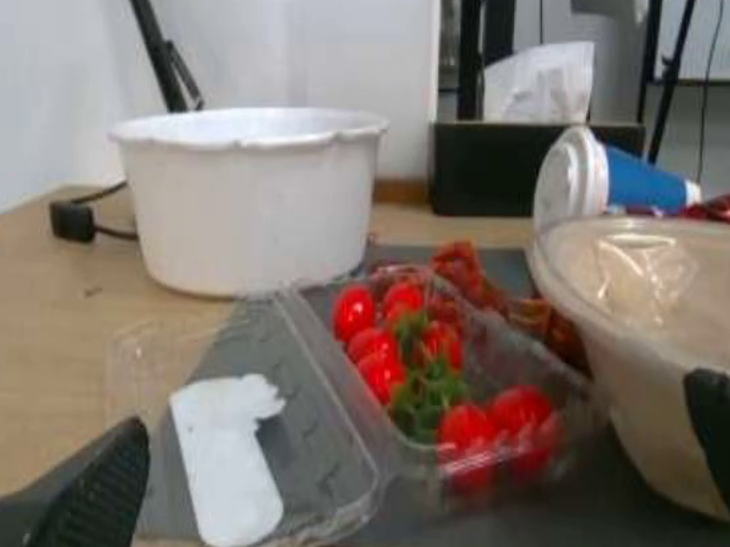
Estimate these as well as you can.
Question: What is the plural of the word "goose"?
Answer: Geese

Question: Give me the range from the camera to the white bowl at (248, 194). Answer in cm. Leave out the unit.
Answer: 46.6

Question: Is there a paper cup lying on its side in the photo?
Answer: Yes, a paper cup with a lid is lying on its side.

Question: camera to the tipped blue-and-white cup at (605, 179) longer than camera to the spot at pixel (582, 229)? Write 1 for yes and 0 for no.
Answer: 1

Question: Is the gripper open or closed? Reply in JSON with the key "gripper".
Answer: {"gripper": "open"}

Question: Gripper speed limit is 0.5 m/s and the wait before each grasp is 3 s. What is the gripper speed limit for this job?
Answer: 0.5 m/s

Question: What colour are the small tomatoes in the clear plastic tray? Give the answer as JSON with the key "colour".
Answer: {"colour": "red"}

